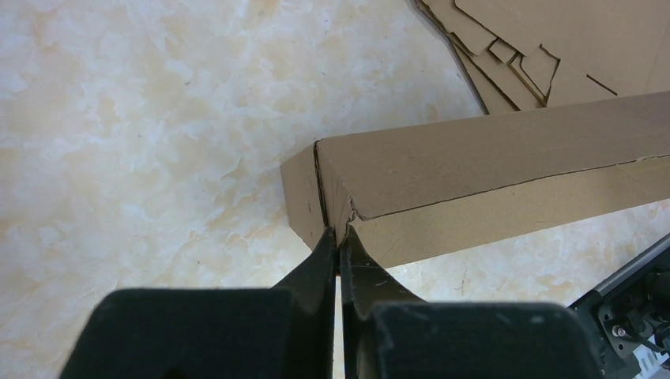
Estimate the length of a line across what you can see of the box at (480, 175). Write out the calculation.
Physical size ~ 7.0 cm
Opposite edges: (473, 118), (490, 242)
Size in the image = sqrt((490 - 473)**2 + (242 - 118)**2) = 125 px
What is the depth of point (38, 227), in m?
0.279
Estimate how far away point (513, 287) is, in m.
0.386
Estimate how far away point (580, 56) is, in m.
0.406
